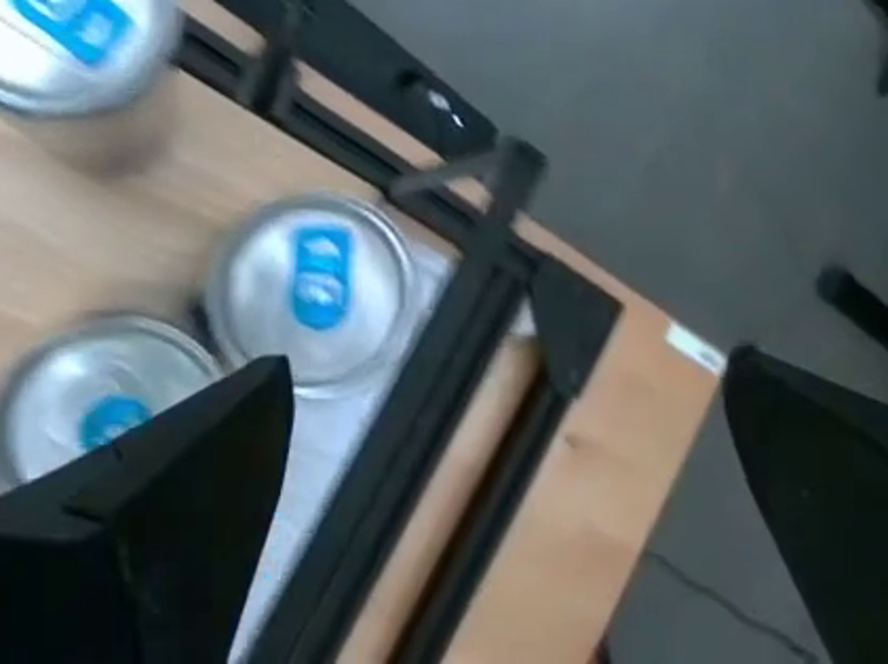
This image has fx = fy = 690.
### Euclidean distance, fingertips → the silver can seen at (123, 365) in centimetres? Digits only.
9.3

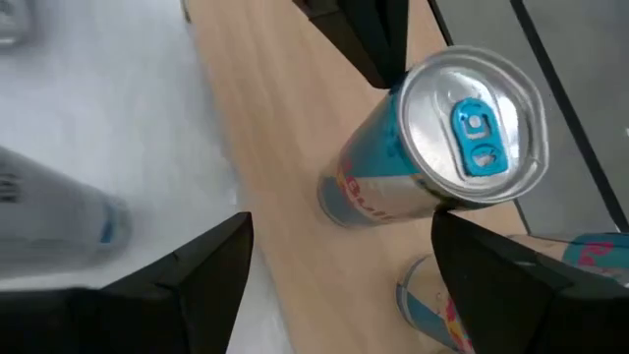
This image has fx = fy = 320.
### Euclidean distance, fingertips → the slim blue-and-silver aluminium beverage can seen at (446, 148) in centimetres? Digits only.
4.3

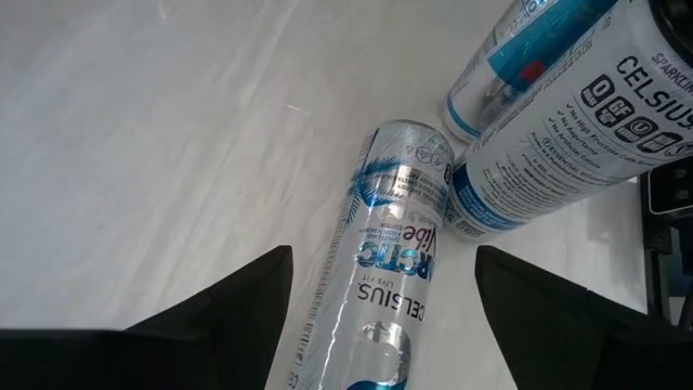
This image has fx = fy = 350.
### Euclidean distance, fingertips → the white can seen at (539, 27) in centimetres? Digits only.
16.2

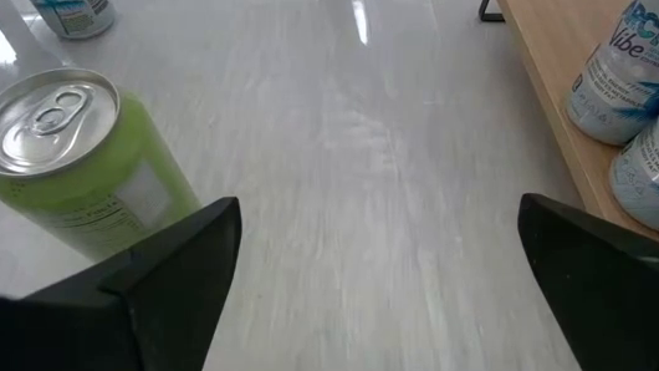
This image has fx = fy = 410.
### Euclidean distance, fingertips → the green Sanzo can in centimetres? Digits only.
12.2

